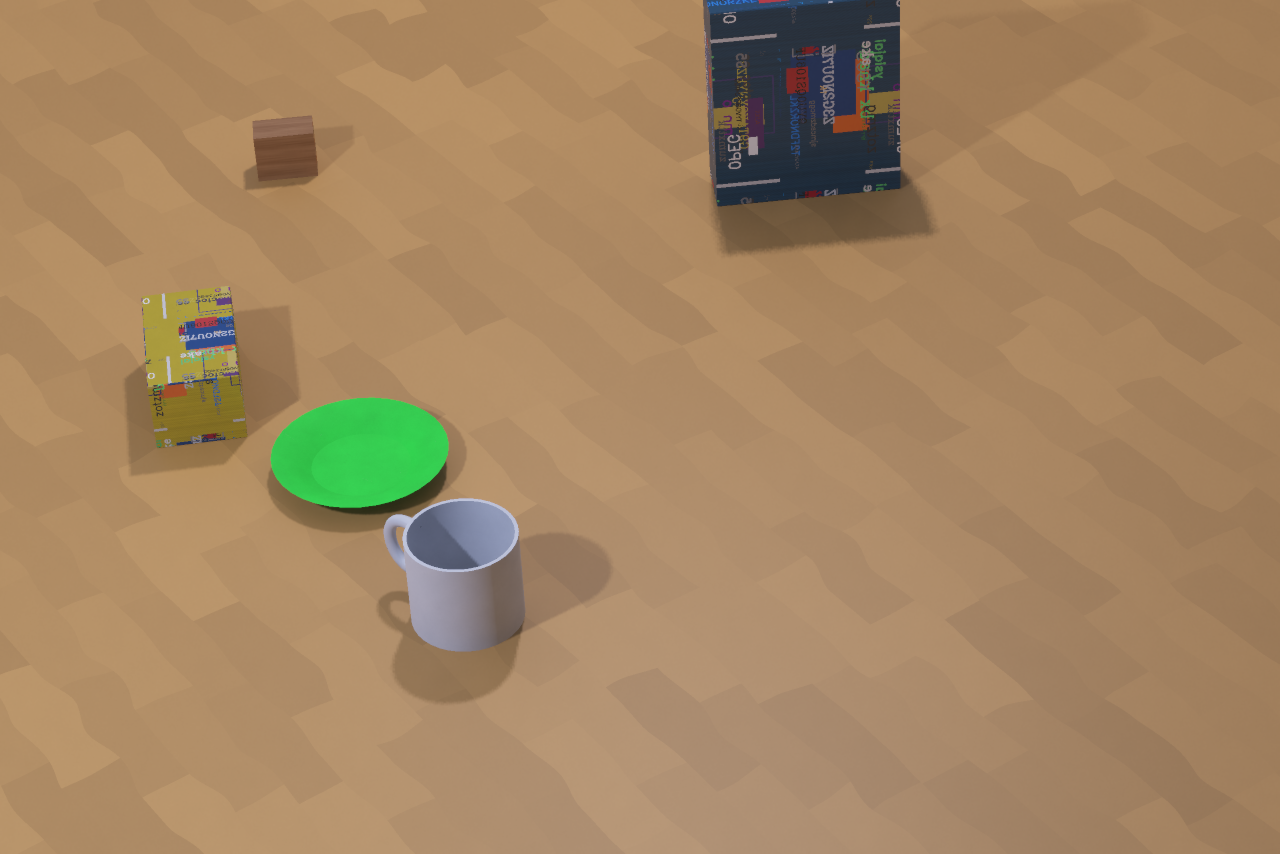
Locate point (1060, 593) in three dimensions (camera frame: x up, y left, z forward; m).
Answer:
(-0.132, -0.333, 2.919)

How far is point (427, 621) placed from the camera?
289.1 cm

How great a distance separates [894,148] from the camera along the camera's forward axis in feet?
11.00

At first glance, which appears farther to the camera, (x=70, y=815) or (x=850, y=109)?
(x=850, y=109)

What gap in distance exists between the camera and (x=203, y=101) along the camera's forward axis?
3.55m

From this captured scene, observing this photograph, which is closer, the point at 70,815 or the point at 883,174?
the point at 70,815

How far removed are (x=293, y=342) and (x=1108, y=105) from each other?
32.11 inches

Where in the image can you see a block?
[285, 148]

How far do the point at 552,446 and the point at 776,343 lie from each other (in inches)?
9.22

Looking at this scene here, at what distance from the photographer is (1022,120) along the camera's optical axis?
3461 mm

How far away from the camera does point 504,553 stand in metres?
2.86

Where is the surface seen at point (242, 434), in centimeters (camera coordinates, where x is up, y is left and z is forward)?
(-0.6, 33.7, 312.5)

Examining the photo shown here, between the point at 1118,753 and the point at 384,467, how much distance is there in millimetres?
684

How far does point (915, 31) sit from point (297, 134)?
24.55 inches

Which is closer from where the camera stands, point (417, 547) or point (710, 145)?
point (417, 547)

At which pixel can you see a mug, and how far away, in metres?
[461, 573], 2.847 metres

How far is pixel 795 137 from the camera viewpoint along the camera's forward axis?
10.934ft

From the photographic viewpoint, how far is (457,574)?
2.85 m

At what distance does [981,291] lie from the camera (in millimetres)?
3247
